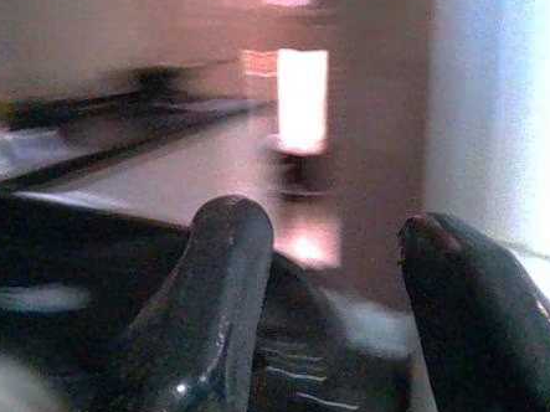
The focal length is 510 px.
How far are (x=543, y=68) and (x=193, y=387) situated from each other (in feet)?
1.010

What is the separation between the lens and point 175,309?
6.6cm

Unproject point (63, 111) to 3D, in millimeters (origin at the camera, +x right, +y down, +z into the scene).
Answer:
(-372, -168, 895)

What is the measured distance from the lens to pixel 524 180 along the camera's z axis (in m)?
0.318

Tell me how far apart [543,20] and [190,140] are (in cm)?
69.4

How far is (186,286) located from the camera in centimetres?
7.0

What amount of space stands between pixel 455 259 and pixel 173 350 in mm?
44

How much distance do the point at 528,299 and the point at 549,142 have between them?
0.283 metres

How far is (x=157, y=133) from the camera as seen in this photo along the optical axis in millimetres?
870

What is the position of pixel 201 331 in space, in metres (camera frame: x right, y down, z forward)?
(-0.009, 0.015, 0.063)

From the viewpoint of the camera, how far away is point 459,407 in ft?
0.240

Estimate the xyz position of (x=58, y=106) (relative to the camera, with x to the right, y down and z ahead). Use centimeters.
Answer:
(-38.1, -17.7, 89.6)

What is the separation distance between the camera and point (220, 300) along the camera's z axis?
67mm

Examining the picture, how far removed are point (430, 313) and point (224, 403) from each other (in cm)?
4.1

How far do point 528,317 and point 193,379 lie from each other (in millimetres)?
43

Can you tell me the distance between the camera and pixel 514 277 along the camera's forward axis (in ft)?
0.232

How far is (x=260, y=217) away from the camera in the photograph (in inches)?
3.64

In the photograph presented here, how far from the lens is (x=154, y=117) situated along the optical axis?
2.868 ft
